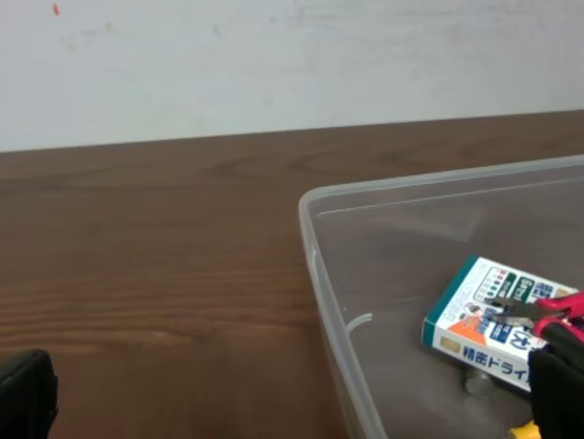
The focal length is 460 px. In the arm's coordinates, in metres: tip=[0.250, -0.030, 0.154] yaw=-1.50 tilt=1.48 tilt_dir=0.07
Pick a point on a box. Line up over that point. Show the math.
Box: pixel (497, 318)
Spot straight below the gripper: below the picture
Gap right in the picture ≈ 0.111 m
Gap up in the picture ≈ 0.135 m
Picture right, in the arm's axes = (cos(yaw), sin(yaw)) = (cos(-1.50), sin(-1.50)) = (0.071, -0.997)
Picture up, in the arm's axes = (-sin(yaw), cos(yaw)) = (0.997, 0.071)
Move = gap right · picture right + gap up · picture up = 0.111 · (0.071, -0.997) + 0.135 · (0.997, 0.071) = (0.142, -0.101) m
New position = tip + move = (0.250, -0.030) + (0.142, -0.101) = (0.392, -0.131) m
Distance to move = √(0.142² + (-0.101)²) = 0.174 m
Lined up before moving (within 0.02 m)? 0.174 ≥ 0.02, so no
